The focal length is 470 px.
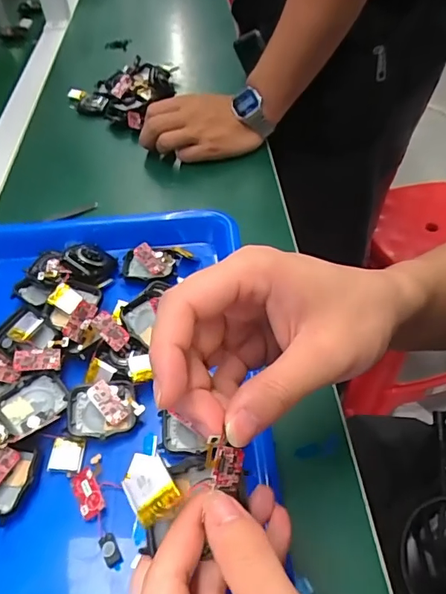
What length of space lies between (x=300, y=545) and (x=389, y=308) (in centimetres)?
15.0

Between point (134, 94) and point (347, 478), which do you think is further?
point (134, 94)

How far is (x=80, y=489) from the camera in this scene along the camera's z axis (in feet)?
0.915

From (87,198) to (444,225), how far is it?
648mm

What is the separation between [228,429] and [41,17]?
89.8 cm

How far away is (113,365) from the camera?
33.3 centimetres

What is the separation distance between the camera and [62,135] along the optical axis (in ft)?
1.966

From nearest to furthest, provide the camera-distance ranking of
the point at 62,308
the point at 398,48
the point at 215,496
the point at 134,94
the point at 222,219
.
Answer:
the point at 215,496
the point at 62,308
the point at 222,219
the point at 398,48
the point at 134,94

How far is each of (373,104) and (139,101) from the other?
0.967ft

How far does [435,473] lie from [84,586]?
345 mm

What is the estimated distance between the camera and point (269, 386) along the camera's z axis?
0.662 ft

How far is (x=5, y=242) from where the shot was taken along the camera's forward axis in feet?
1.356

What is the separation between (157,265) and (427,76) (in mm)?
477

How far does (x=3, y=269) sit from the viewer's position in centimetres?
42.4

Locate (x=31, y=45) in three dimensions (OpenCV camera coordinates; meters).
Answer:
(-0.345, -0.454, 0.843)

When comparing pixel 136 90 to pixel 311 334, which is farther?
pixel 136 90

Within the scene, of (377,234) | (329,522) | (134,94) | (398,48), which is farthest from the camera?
(377,234)

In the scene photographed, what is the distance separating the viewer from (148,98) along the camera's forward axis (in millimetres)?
604

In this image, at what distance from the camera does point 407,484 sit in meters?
0.454

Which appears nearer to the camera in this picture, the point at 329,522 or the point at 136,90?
the point at 329,522

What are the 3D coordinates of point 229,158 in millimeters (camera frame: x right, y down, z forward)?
(8, -159, 530)

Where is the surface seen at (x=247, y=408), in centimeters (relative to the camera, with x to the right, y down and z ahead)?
(1.0, 4.7, 19.8)

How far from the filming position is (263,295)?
0.206 m
